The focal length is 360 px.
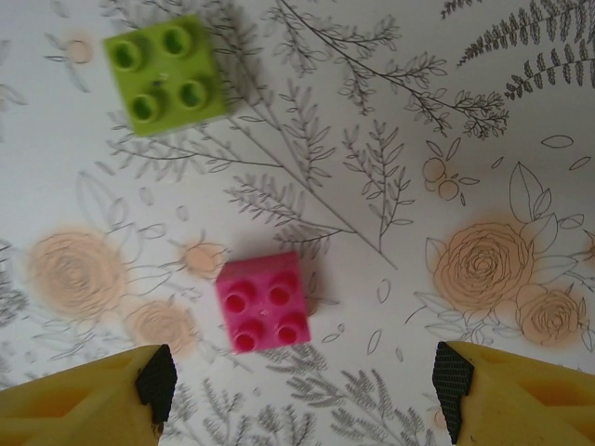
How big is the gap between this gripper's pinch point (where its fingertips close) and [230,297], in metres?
0.05

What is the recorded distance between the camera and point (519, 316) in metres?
0.16

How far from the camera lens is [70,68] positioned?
13.3 cm

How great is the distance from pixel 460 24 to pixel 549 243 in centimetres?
9.7

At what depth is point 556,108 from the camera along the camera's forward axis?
0.457ft

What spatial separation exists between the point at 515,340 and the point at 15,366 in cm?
22.7

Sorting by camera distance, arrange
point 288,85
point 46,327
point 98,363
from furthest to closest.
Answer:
point 46,327, point 288,85, point 98,363

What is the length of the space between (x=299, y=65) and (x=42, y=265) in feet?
0.44

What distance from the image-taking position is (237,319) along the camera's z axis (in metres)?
0.14

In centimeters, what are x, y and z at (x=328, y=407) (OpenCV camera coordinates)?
(1.3, 8.7, 17.0)

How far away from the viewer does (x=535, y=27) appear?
13.2 centimetres

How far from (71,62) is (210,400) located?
0.15m

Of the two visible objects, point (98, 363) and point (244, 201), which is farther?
point (244, 201)

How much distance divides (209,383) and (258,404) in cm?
2.5

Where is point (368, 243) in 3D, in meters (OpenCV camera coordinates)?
(0.028, 0.009, 0.151)

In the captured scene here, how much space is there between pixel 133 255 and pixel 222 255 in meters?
0.04

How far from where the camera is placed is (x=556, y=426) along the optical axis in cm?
5.6

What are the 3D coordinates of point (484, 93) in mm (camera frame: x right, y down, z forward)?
(71, -49, 138)

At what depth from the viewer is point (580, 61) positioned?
0.14m

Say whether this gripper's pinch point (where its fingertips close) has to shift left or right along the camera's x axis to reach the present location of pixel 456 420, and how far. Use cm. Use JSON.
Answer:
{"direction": "right", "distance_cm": 3.5}

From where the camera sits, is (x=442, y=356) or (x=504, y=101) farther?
(x=504, y=101)

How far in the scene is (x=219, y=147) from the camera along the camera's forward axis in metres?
0.14

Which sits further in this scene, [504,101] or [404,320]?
[404,320]

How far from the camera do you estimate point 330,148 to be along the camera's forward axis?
14.1cm

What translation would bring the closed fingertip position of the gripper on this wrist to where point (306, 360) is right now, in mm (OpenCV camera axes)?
(2, 27, 70)

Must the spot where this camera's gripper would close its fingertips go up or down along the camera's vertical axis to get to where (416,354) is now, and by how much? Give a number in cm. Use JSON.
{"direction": "down", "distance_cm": 2.4}

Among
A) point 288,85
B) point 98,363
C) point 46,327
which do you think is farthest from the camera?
point 46,327
